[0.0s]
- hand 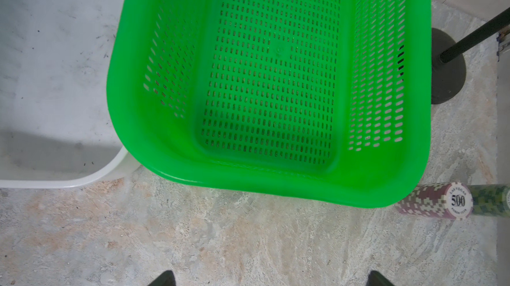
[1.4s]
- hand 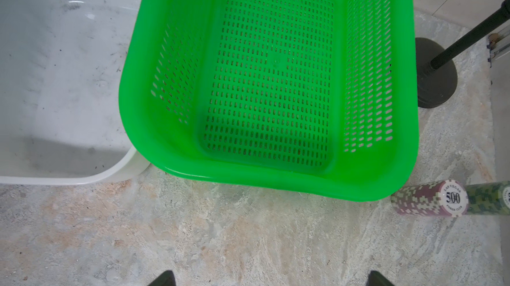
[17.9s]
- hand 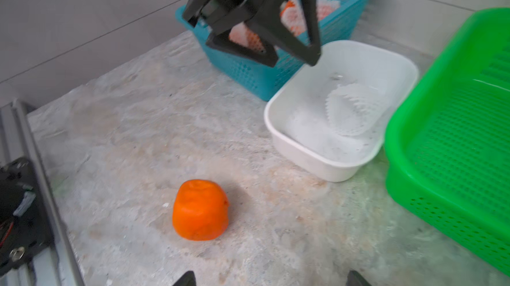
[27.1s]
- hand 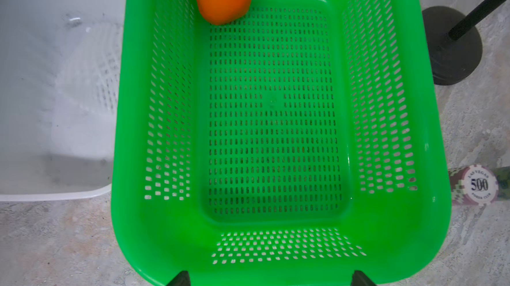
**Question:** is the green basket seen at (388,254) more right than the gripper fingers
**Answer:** yes

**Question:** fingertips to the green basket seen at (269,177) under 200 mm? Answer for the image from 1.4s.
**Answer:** yes

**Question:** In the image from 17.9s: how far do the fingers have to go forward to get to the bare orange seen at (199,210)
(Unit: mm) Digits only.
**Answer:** 116

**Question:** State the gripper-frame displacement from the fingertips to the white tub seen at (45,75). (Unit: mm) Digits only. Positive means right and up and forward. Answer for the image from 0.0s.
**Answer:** [-244, 79, 167]

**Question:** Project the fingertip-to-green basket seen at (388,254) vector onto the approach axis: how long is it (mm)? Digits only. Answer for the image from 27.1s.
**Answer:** 51

